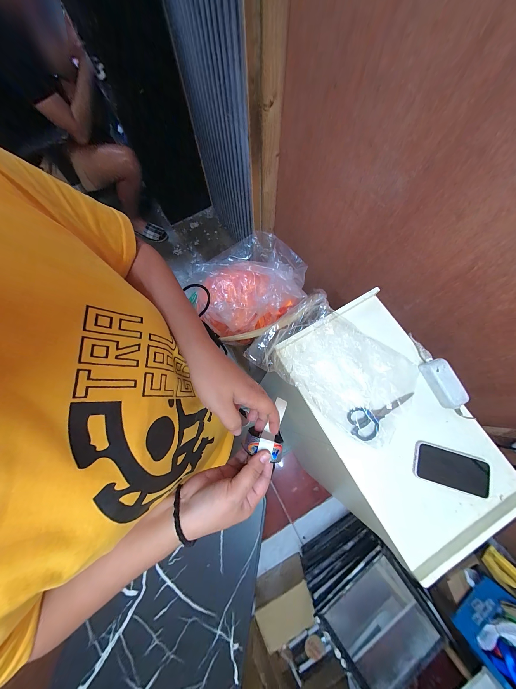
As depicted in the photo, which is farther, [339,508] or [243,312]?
[339,508]

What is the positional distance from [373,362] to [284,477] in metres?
0.958

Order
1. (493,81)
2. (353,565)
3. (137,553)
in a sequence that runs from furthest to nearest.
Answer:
(353,565) → (493,81) → (137,553)

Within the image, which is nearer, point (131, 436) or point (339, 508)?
point (131, 436)

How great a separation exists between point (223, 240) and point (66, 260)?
1634 millimetres

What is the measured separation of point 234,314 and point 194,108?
1.198 meters

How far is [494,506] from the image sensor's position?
0.442 meters

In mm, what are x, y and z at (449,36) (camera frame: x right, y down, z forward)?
(303, -488, 352)

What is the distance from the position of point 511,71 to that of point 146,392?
0.671 meters

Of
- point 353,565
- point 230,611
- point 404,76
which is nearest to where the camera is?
point 404,76

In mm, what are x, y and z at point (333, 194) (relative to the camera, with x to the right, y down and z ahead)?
(247, -489, 726)

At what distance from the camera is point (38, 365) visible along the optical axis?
158 mm

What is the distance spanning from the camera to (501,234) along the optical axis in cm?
42.6

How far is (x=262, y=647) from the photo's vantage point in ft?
2.688

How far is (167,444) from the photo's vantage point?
229 mm

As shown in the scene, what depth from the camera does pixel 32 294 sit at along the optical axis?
0.163m

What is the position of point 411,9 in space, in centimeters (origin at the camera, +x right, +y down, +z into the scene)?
(24.8, -54.1, 35.9)

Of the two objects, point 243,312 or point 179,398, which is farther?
point 243,312

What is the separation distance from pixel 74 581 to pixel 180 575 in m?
0.411

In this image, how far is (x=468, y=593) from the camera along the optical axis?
78.4cm

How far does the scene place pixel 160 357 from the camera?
23.1 cm

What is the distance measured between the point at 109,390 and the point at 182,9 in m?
1.433

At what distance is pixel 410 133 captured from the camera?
46.8 cm
